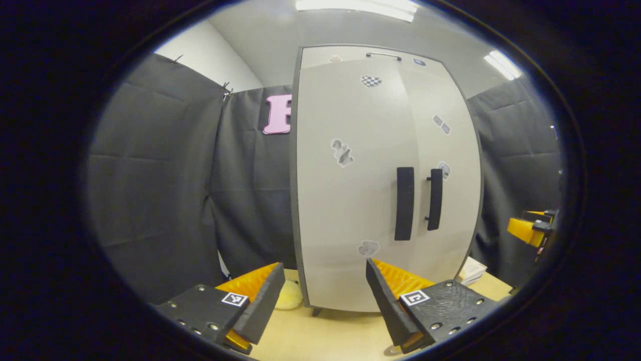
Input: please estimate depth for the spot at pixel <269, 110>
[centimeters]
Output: Around 96.0 centimeters.
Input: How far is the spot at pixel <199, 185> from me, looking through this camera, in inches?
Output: I'd say 30.7 inches.
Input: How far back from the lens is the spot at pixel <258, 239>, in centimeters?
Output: Its depth is about 89.9 centimeters.
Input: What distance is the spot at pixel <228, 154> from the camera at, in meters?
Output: The spot at pixel <228, 154> sits about 0.915 meters away.
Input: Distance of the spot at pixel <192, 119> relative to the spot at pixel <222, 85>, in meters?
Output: It's about 0.594 meters.
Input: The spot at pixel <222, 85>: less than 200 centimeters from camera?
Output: Yes
